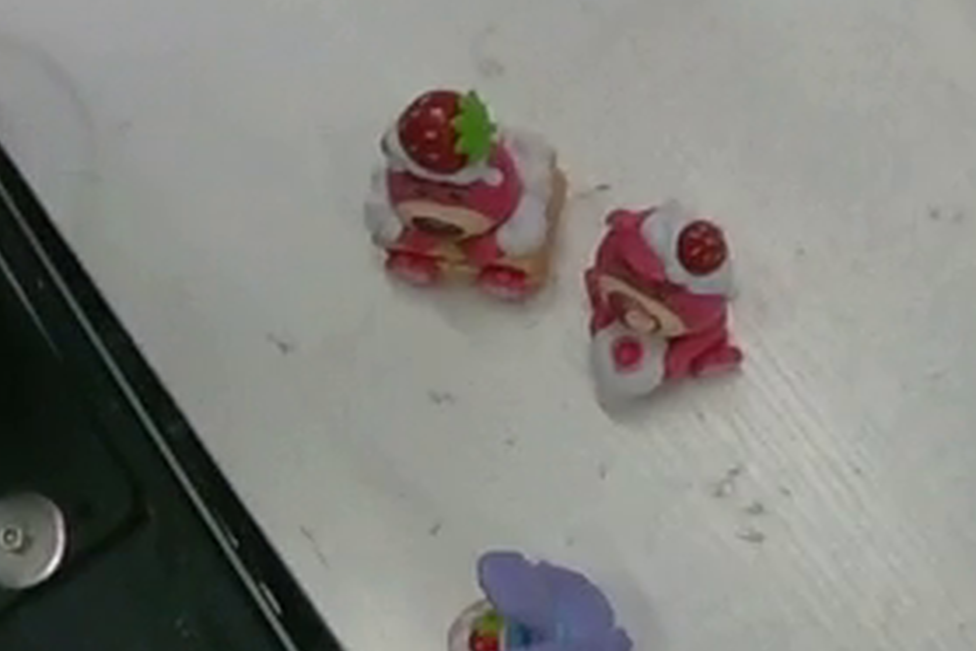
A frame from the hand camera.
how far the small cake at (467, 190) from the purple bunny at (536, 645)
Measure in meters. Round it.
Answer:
0.12 meters.
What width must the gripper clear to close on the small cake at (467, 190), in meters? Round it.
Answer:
0.05 meters.
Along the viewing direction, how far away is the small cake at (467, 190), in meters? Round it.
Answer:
0.36 meters.
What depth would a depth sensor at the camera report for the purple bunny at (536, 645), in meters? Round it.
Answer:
0.33 meters.
